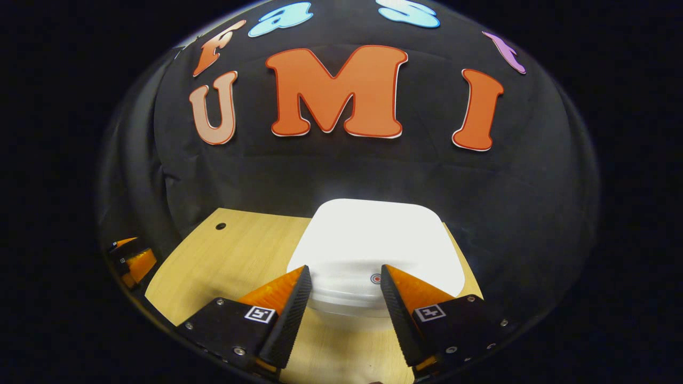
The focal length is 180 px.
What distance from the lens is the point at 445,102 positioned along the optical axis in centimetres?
29.7

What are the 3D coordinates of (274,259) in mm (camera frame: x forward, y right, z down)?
(451, -208, 211)

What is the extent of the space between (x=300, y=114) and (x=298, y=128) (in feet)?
0.135

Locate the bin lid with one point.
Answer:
[374,239]

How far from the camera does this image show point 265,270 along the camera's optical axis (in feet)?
1.340

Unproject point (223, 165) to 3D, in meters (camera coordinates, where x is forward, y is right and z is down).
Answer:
(0.522, -0.453, -0.137)

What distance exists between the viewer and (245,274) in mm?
386

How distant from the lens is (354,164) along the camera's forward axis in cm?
45.2

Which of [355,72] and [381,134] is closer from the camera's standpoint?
[355,72]

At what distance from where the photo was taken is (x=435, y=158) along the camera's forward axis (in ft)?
1.330

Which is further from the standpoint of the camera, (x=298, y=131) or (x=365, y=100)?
(x=298, y=131)

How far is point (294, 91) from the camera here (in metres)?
0.324

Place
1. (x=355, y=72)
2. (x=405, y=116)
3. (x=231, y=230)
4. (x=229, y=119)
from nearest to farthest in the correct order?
(x=355, y=72) → (x=405, y=116) → (x=229, y=119) → (x=231, y=230)

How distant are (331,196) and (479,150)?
49.0cm

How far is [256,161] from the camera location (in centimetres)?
48.8

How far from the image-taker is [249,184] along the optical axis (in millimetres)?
564

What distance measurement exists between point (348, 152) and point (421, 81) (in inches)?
11.26

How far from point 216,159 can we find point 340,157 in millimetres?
483
